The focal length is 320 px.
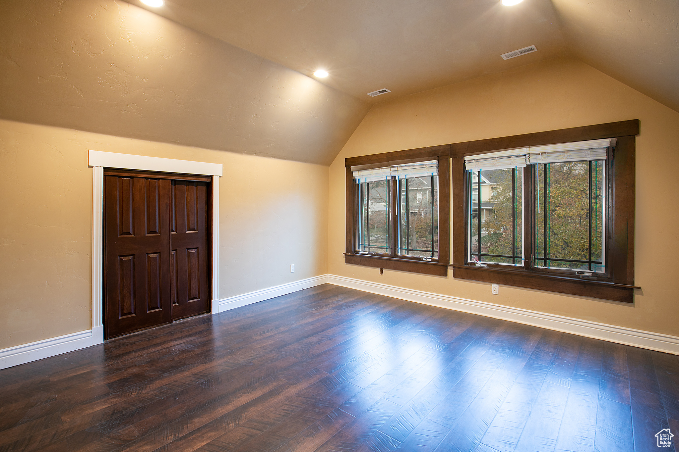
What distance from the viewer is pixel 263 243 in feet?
15.5

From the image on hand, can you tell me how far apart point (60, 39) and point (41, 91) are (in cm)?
52

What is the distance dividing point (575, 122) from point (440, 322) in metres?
2.62

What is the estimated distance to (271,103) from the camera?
3.97 meters

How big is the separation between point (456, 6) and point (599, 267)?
292cm

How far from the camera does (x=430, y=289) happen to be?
4504 mm

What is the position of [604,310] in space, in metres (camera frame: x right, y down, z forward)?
(2.68, 0.86, 3.24)

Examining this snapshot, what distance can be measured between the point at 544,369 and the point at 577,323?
1102mm

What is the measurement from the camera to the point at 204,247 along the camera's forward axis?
13.5ft

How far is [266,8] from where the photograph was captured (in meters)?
2.58

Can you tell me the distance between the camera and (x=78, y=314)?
3094 mm

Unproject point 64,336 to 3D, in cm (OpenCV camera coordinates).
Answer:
(-259, 104, 301)

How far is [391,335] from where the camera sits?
3383 millimetres

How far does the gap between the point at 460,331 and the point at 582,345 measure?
1.11 m

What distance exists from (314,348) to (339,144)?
138 inches

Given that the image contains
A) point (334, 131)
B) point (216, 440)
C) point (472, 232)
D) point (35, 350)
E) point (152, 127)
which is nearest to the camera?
point (216, 440)

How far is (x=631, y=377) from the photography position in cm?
251

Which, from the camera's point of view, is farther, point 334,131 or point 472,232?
point 334,131

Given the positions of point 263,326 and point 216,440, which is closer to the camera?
point 216,440

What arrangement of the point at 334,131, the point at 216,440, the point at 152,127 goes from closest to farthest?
the point at 216,440 → the point at 152,127 → the point at 334,131

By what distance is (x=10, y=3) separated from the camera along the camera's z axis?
2.18 meters

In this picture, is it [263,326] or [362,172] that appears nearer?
[263,326]

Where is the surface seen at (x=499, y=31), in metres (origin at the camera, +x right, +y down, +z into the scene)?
(1.46, -1.78, 2.93)
